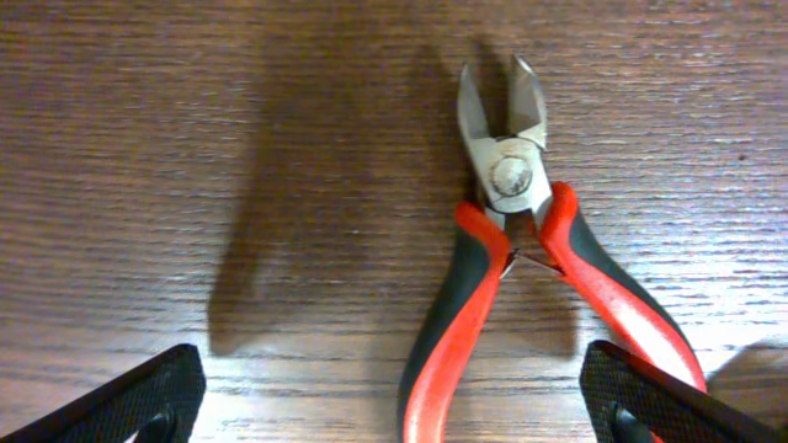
Q: In the wrist view, how should the gripper be shifted to sit in line with the diagonal cutters located at 511,185?
A: 0.9 inches right, 1.7 inches up
Q: What's the distance from my viewpoint to the diagonal cutters located at 511,185?
A: 3.1 inches
